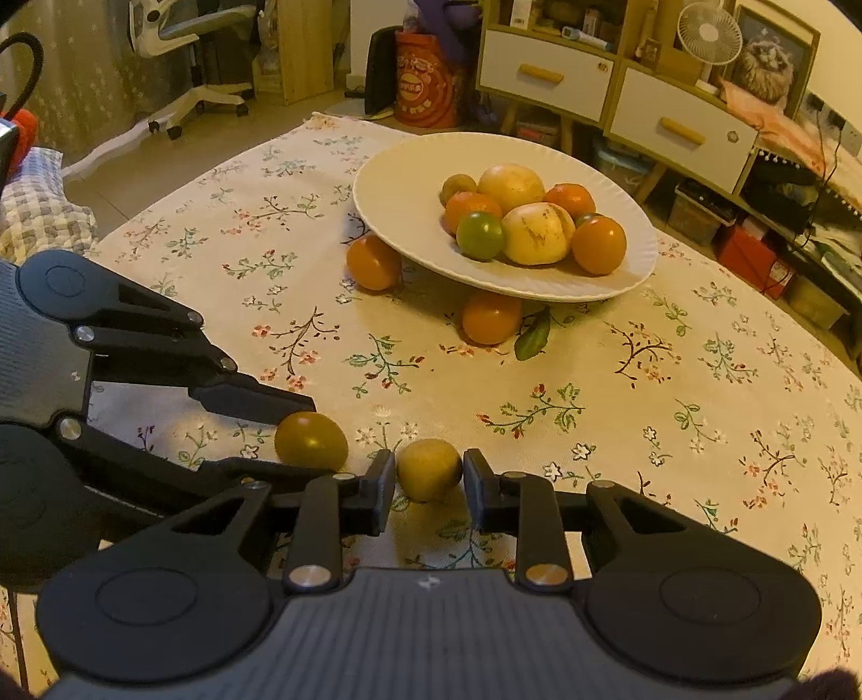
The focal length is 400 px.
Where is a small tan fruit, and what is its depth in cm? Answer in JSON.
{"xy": [430, 470], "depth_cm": 13.1}
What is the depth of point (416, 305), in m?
0.235
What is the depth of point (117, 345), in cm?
10.6
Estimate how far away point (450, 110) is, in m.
1.135
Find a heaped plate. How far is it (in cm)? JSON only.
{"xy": [410, 183], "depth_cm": 27.2}
